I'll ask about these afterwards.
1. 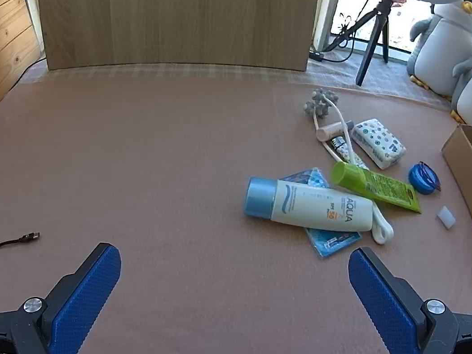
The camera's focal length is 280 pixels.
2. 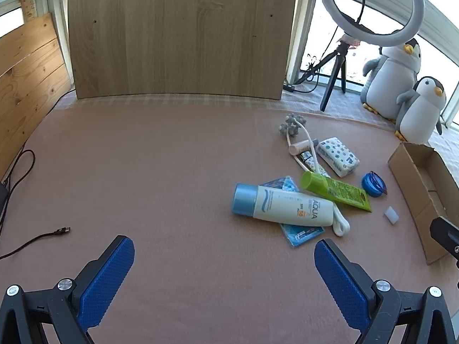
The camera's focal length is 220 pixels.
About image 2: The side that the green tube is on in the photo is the right.
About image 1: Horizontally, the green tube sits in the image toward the right.
